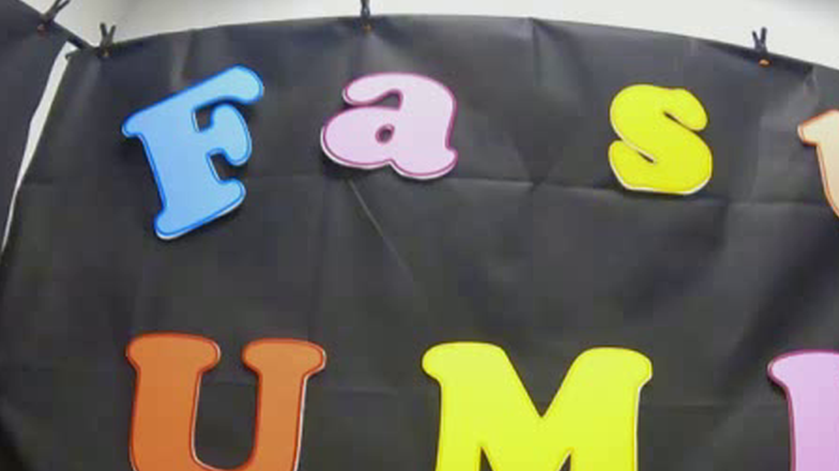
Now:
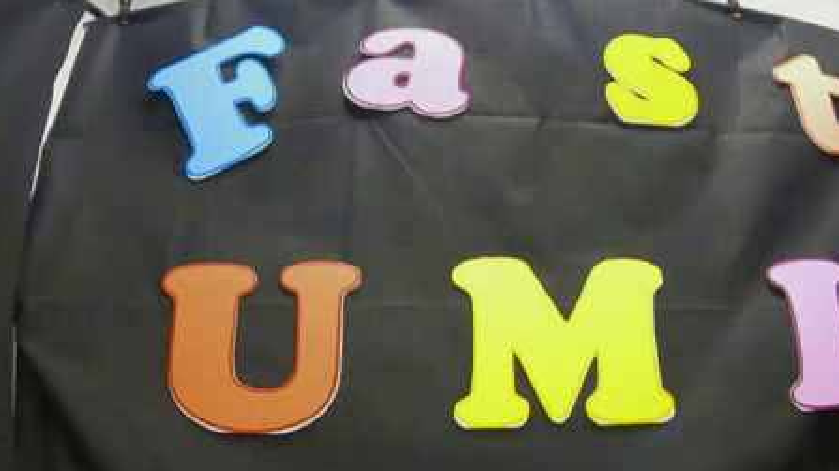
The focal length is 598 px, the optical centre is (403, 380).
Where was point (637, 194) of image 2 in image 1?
[634, 272]
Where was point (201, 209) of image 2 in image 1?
[169, 272]
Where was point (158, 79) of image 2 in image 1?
[133, 124]
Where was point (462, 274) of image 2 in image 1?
[433, 360]
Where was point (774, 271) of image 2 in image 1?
[776, 364]
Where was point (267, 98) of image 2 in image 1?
[242, 150]
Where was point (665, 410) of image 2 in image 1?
out of view
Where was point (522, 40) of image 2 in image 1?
[521, 90]
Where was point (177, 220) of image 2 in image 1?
[144, 283]
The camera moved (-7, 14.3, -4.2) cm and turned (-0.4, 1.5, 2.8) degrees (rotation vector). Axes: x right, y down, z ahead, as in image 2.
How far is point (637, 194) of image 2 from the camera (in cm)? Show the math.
In image 1: (634, 272)
Lens distortion: too large to triangulate
Depth ≈ 88.7 cm
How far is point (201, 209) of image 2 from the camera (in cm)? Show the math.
In image 1: (169, 272)
Lens distortion: too large to triangulate
Depth ≈ 92.8 cm
